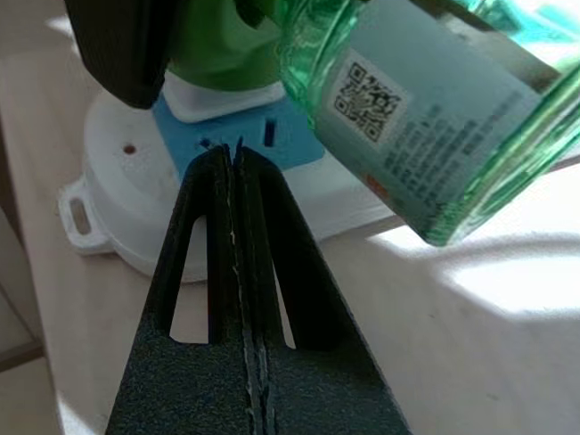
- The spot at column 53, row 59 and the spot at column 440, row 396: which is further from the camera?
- The spot at column 53, row 59.
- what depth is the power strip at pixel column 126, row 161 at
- 5.9 inches.
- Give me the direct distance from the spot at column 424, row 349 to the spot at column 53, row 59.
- 6.3 inches.
